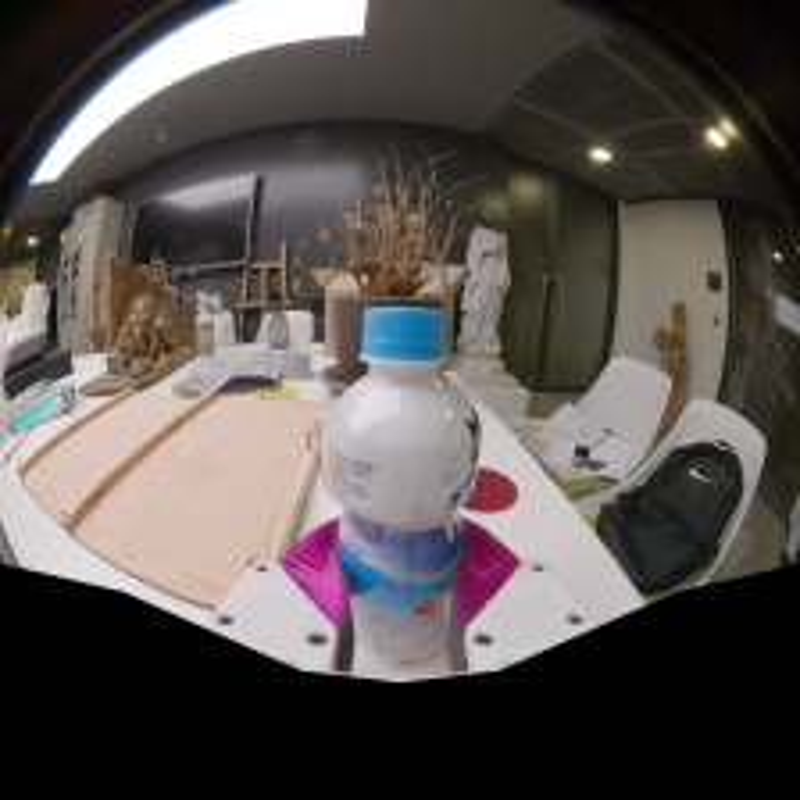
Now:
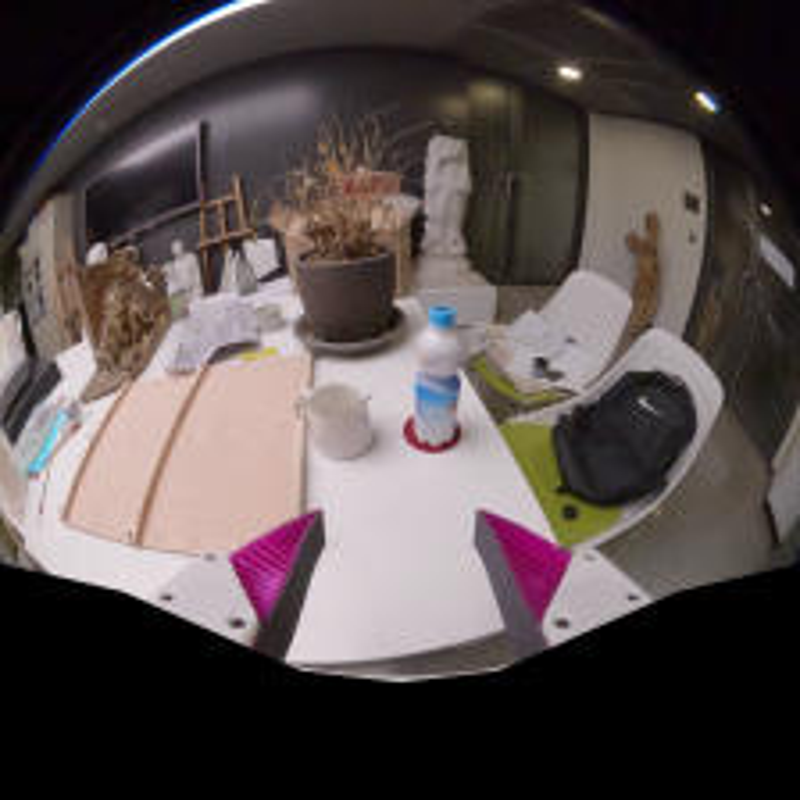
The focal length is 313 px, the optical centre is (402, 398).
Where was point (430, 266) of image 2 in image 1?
[465, 363]
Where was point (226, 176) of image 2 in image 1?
[274, 242]
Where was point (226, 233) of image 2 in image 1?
[266, 300]
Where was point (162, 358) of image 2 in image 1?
[173, 379]
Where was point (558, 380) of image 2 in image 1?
[599, 469]
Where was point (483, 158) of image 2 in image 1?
[521, 258]
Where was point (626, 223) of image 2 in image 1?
[655, 318]
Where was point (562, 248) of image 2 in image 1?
[592, 354]
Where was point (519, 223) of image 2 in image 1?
[552, 327]
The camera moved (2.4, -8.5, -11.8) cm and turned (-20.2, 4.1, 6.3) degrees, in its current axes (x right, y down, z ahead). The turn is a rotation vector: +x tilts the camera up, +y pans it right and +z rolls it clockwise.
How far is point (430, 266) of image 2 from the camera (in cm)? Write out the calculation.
In image 1: (465, 363)
Lens distortion: too large to triangulate
Depth by eye ≈ 226.8 cm
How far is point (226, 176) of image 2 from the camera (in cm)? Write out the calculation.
In image 1: (274, 242)
Lens distortion: too large to triangulate
Depth by eye ≈ 174.4 cm
